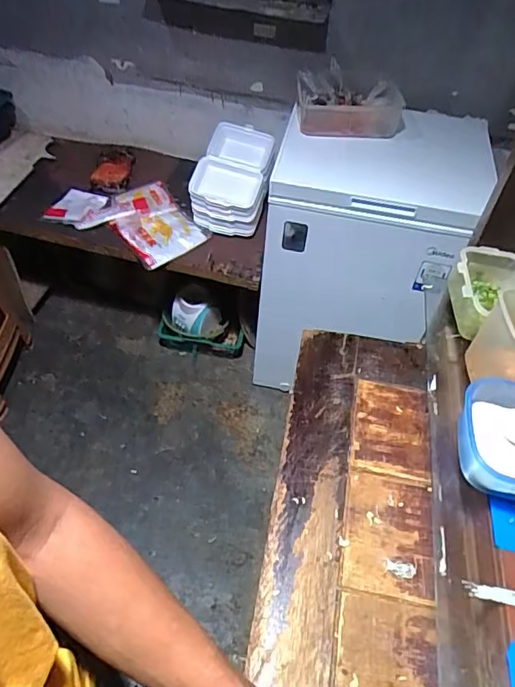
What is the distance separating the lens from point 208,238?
1.525 m

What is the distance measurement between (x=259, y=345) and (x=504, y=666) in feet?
4.265

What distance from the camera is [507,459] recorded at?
0.537 m

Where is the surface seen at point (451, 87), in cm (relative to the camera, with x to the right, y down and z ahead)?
(58.9, -77.7, 151.8)

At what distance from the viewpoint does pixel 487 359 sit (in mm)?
609

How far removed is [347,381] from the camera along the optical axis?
0.783 m

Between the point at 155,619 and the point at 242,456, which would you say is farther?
the point at 242,456

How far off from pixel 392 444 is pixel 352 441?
0.055m

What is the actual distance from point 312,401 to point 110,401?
115.6 centimetres

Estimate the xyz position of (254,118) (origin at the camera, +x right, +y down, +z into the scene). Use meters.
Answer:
(-0.010, -0.743, 1.669)

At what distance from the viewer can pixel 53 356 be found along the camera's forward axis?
1851 millimetres

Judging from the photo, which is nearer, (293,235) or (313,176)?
(293,235)

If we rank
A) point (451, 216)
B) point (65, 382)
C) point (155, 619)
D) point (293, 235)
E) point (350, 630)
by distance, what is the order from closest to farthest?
point (155, 619), point (350, 630), point (451, 216), point (293, 235), point (65, 382)

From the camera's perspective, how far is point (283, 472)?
0.678 m

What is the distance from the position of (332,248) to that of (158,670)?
1073 mm

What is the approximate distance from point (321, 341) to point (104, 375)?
1162mm

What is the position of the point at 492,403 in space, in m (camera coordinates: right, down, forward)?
(0.264, 0.067, 0.564)

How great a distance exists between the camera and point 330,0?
4.342 ft

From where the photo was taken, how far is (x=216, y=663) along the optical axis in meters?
0.435

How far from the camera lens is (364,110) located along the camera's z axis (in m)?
1.328

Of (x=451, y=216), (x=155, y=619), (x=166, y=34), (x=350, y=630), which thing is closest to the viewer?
(x=155, y=619)

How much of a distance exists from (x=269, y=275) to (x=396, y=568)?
97.7cm

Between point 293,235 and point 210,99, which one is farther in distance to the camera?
point 210,99
